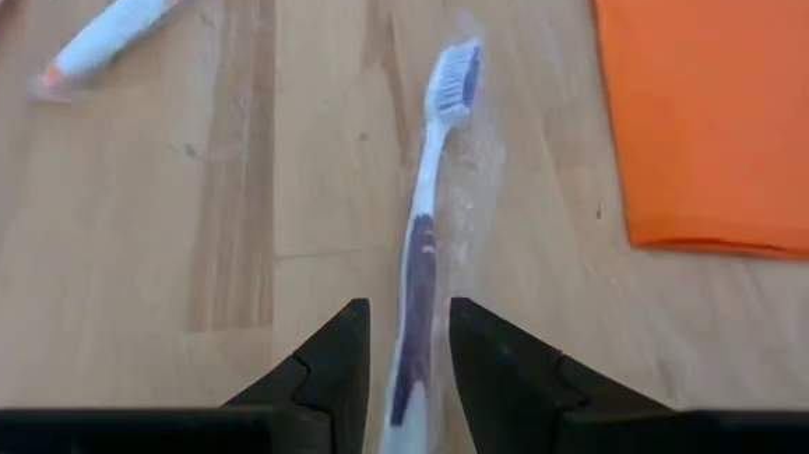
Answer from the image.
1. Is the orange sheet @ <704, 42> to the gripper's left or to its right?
Right.
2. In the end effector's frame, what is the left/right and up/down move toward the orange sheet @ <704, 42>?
Right 11.3 centimeters, then up 6.5 centimeters.
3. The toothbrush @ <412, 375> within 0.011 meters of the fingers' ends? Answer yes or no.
No.
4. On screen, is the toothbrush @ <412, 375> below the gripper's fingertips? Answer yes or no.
Yes.
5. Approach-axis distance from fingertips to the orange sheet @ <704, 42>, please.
8.1 centimeters.
